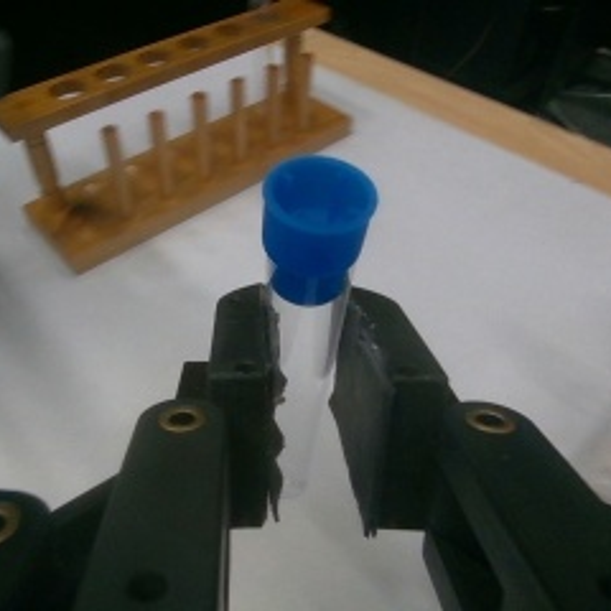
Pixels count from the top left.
> What does the blue cap measure lengthwise? Use millimetres. Roughly is fine. Digits only.
19
> Find the true width of the blue cap. Use millimetres. Roughly is fine. Digits only.
12
> How far does the blue cap lie from the point of view of this shot? Use millimetres. Roughly is fine. Digits only.
67
